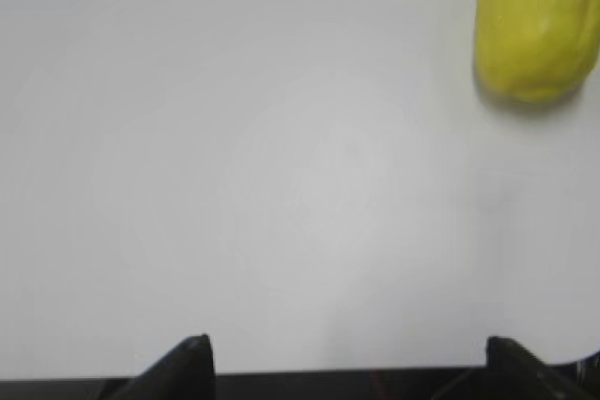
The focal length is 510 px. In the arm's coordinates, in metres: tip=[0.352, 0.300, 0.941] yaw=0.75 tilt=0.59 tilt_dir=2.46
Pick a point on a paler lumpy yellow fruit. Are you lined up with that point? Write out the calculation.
Paler lumpy yellow fruit: pixel (537, 46)
Where the gripper would land: (370, 365)
Error right in the picture ~ 0.076 m
Error up in the picture ~ 0.139 m
Picture right, in the arm's axes = (cos(yaw), sin(yaw)) = (cos(0.75), sin(0.75)) = (0.732, 0.682)
Picture up, in the arm's axes = (-sin(yaw), cos(yaw)) = (-0.682, 0.732)
Move = error right * picture right + error up * picture up = 0.076 * (0.732, 0.682) + 0.139 * (-0.682, 0.732) = (-0.039, 0.154) m
New position = tip + move = (0.352, 0.300) + (-0.039, 0.154) = (0.313, 0.454) m
Distance to move = sqrt((-0.039)**2 + 0.154**2) = 0.159 m
Lined up (within 0.02 m)? 0.159 >= 0.02, so no
